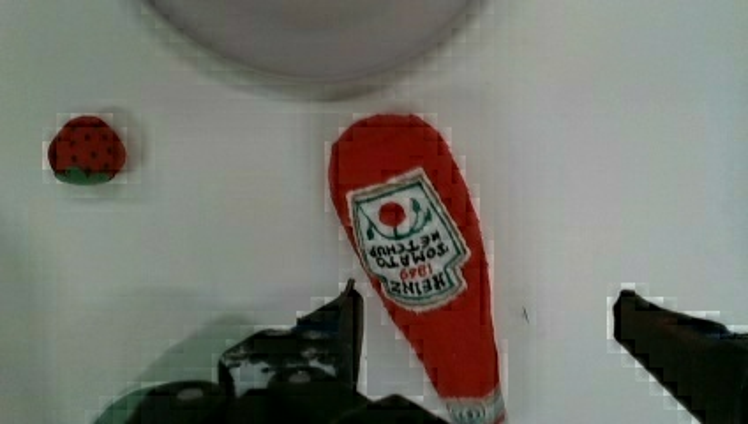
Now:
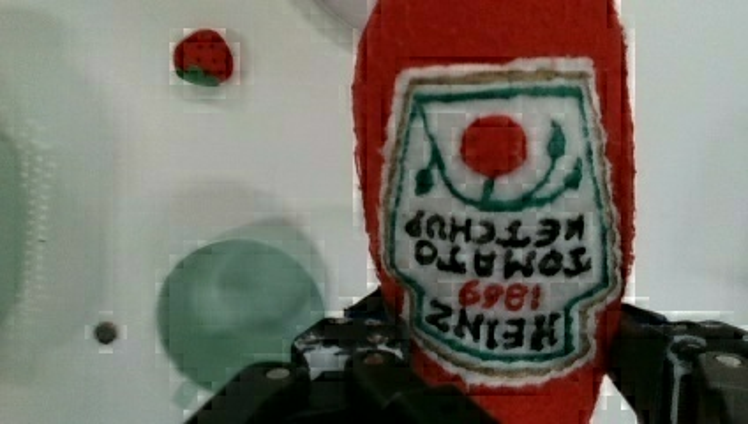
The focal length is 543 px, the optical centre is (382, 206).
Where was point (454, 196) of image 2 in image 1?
moved
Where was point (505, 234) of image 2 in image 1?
moved
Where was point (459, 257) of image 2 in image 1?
moved
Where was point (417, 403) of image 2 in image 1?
on the gripper
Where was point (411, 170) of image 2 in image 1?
moved
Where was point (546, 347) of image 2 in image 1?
moved
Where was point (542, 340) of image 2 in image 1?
moved
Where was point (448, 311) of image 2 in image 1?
moved
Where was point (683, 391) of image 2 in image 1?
on the gripper
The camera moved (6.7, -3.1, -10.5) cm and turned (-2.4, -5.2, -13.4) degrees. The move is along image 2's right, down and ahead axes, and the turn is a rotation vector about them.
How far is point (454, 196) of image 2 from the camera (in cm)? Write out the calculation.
Same point in image 1: it moved, so can't triangulate
Estimated depth: about 13.2 cm
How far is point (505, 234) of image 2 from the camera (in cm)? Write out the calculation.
Same point in image 1: it moved, so can't triangulate
Estimated depth: about 13.3 cm
